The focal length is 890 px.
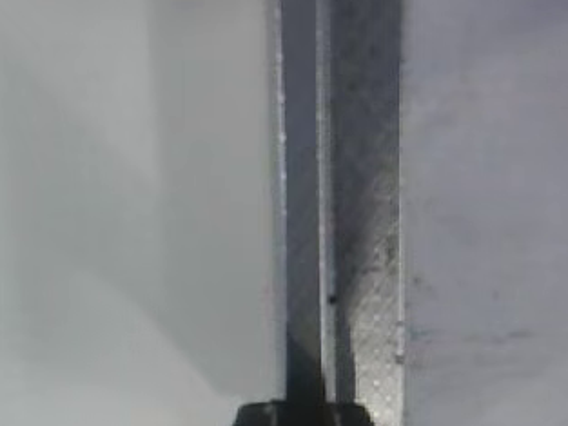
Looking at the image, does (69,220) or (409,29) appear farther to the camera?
(69,220)

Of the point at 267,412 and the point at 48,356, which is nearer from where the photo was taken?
the point at 267,412

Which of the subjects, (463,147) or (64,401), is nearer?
(463,147)

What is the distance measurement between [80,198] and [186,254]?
0.020 metres

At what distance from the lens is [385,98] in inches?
4.90

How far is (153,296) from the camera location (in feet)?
0.507

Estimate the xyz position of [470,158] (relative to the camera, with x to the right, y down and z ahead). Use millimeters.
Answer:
(27, -8, 129)

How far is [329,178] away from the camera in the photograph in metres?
0.125

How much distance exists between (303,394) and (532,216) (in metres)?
0.043

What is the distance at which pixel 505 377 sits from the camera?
5.45 inches

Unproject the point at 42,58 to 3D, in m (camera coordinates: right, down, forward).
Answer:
(-0.038, -0.024, 0.143)

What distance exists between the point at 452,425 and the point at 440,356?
13 mm

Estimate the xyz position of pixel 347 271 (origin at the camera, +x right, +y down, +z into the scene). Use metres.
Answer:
(0.009, 0.008, 0.128)

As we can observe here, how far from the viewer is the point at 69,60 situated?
0.470 feet

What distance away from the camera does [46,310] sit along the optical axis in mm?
154

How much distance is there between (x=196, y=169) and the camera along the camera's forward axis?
0.149m

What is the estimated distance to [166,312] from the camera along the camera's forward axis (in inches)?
6.12

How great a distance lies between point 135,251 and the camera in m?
0.152
